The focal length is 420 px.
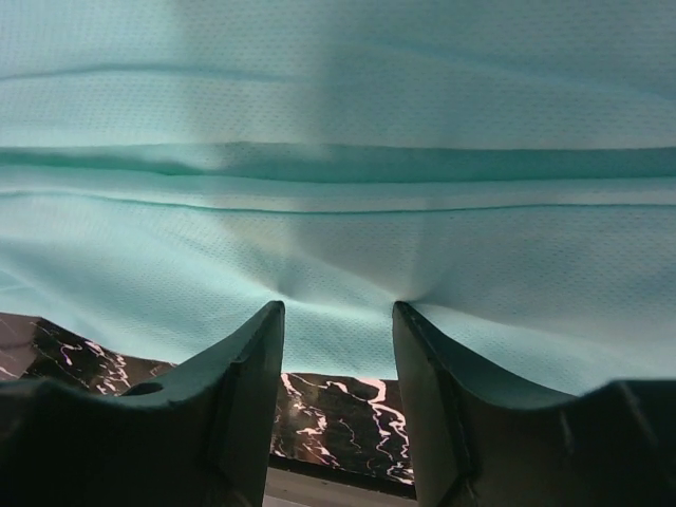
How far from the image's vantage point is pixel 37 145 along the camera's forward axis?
130 mm

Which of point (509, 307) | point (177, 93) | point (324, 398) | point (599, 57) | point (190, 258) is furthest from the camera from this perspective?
point (324, 398)

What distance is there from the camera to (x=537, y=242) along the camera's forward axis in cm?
11.2

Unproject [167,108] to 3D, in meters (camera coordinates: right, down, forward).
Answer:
(-0.046, -0.040, 0.109)

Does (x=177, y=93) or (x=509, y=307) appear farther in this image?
(x=509, y=307)

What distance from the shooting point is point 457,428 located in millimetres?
69

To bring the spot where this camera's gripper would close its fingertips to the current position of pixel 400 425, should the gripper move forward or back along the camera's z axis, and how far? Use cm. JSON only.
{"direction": "forward", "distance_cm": 8.3}

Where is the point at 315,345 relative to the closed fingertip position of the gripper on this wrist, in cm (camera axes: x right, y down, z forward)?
(-0.9, 1.7, 2.1)

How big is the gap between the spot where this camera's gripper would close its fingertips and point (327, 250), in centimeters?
2.8

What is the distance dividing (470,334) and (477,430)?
9.3 centimetres

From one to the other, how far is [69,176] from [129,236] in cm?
2.7

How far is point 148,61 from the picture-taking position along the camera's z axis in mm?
103

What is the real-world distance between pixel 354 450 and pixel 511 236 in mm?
227

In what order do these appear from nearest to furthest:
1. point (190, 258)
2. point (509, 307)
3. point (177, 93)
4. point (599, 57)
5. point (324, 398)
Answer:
point (599, 57)
point (177, 93)
point (509, 307)
point (190, 258)
point (324, 398)

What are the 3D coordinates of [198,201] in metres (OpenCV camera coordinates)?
(-0.045, -0.018, 0.129)

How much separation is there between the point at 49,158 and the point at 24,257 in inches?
2.56

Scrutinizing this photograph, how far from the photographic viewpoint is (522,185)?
0.10 meters

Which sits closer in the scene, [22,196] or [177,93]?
[177,93]

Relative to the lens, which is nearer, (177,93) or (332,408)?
(177,93)

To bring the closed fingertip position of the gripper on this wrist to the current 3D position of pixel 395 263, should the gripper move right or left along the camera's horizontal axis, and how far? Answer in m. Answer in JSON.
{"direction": "right", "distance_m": 0.019}

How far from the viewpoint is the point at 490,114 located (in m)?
0.09

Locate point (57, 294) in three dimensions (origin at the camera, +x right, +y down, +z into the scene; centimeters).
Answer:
(-13.2, 1.7, 19.0)

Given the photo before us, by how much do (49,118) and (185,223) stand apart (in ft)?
0.16

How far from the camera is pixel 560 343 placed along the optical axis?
140 mm

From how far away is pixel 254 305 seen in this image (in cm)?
16.4

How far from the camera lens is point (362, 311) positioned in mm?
152

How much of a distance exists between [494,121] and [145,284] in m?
0.14
